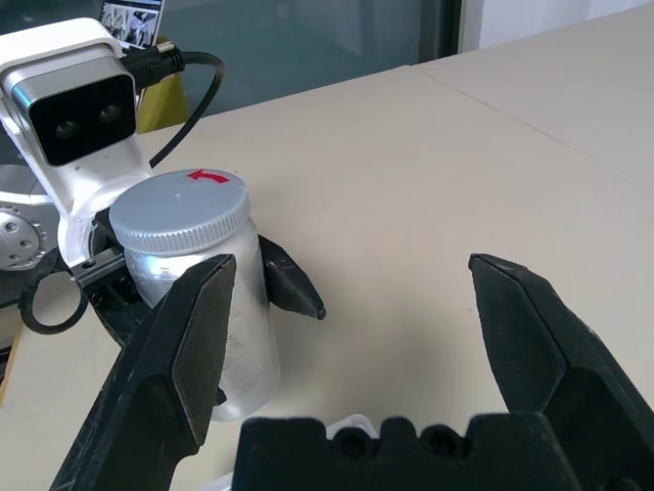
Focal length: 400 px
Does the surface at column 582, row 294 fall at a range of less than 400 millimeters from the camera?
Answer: yes
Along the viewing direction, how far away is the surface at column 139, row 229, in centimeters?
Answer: 14.6 centimeters, roughly.
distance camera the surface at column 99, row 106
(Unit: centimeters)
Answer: 16.1 centimeters.
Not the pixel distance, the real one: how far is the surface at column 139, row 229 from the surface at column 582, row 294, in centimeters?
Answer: Looks like 31.1 centimeters.
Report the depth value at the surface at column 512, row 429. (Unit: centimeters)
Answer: The camera is 6.0 centimeters from the surface at column 512, row 429.
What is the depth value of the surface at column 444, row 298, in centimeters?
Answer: Roughly 31.8 centimeters from the viewpoint.
